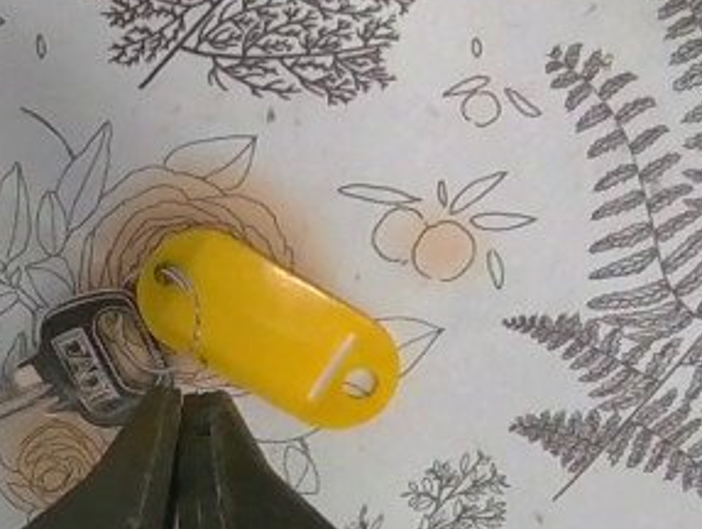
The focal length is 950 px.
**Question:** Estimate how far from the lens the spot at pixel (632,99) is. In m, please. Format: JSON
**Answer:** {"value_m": 0.16}

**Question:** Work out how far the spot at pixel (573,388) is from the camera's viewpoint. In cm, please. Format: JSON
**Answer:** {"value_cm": 17}

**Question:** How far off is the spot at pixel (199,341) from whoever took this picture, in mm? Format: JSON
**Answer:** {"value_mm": 160}

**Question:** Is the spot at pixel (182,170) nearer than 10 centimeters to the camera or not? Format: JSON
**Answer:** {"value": false}

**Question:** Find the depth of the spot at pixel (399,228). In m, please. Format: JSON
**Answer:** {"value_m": 0.17}

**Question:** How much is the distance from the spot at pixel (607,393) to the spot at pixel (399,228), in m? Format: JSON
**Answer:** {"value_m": 0.05}

